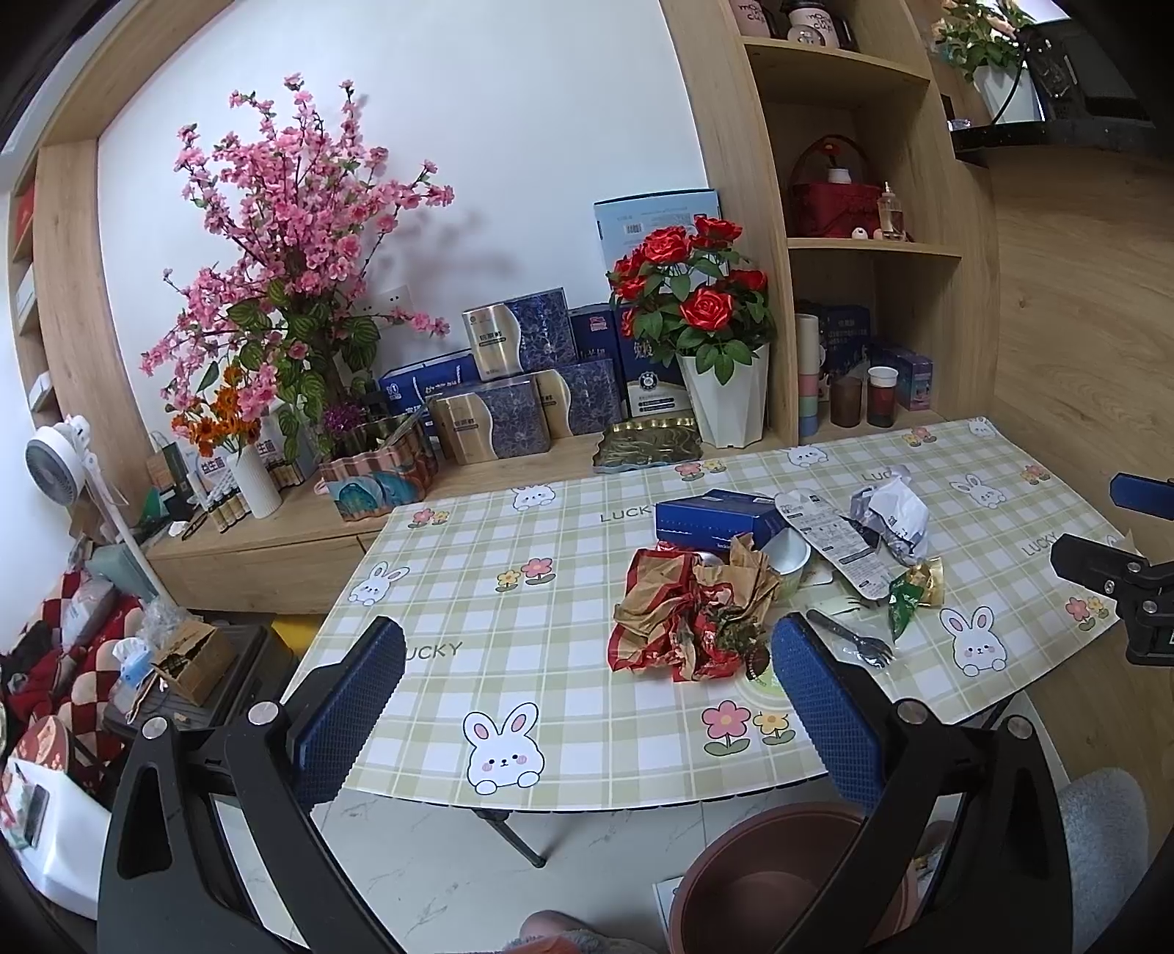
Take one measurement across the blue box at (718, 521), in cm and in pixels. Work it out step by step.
Physical span ≈ 13.3 cm
Edge pixels: (656, 534), (777, 510)
Span in pixels = √((777 − 656)² + (534 − 510)²) = 123 px
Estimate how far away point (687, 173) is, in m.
0.850
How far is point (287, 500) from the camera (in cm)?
108.8
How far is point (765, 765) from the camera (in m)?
0.292
